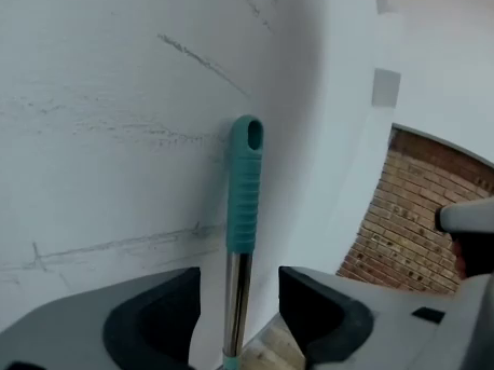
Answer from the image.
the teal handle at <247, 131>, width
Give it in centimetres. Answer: 2.0 centimetres.
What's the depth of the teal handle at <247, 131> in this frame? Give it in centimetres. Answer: 11.1 centimetres.
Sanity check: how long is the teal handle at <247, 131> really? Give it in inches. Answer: 3.9 inches.
